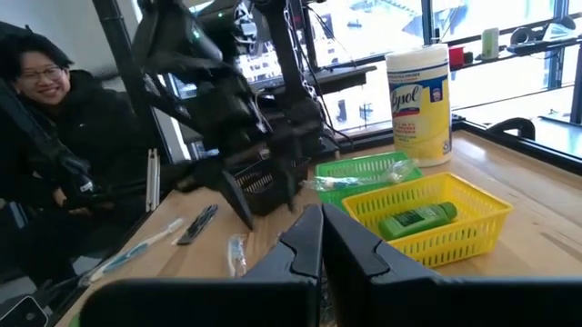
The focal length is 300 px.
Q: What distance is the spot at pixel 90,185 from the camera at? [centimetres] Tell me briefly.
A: About 75.8cm.
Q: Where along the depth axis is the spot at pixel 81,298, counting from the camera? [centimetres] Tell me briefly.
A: About 39.2cm from the camera.
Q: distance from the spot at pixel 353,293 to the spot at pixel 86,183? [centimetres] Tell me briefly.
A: Close to 87.6cm.
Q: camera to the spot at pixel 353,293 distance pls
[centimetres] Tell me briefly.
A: The depth is 6.8cm.
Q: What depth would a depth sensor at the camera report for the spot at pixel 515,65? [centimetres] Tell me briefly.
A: 319.5cm, roughly.
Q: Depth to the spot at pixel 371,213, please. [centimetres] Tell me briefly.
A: 38.9cm from the camera.
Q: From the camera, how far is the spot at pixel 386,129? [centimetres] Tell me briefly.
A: Estimated at 75.8cm.
